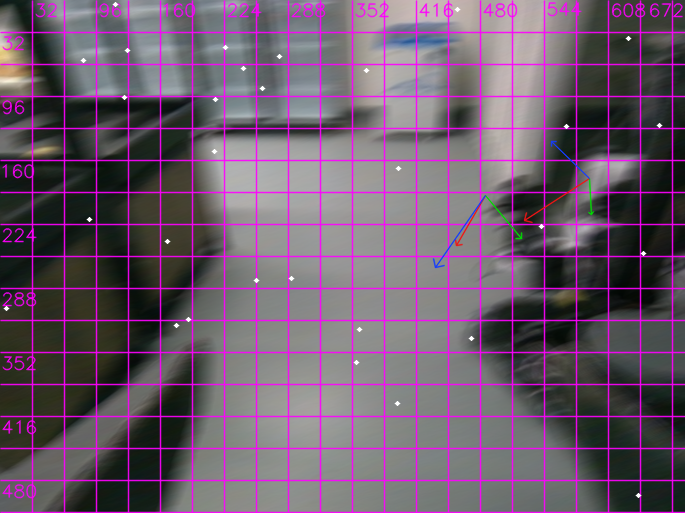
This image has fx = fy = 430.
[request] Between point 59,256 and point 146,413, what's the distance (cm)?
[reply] 115.8
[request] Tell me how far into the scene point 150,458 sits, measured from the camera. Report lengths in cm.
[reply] 7.7
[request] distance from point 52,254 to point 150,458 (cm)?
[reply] 114.4
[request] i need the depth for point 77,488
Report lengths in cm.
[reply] 6.0
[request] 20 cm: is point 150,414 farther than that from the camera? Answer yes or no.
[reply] No.
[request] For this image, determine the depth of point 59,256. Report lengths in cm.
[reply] 102.9
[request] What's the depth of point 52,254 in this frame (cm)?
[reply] 101.1
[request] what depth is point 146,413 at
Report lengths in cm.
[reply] 7.5
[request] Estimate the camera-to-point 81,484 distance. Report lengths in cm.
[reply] 6.1
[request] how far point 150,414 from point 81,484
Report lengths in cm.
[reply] 1.6
